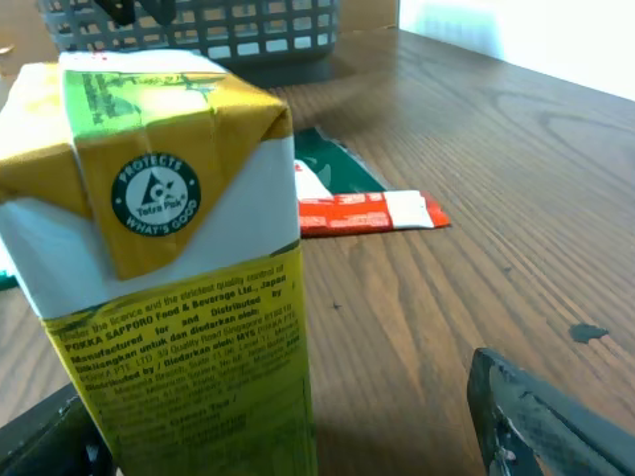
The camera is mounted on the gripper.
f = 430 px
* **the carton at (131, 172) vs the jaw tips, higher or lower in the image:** Higher.
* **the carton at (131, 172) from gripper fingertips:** 64 mm.
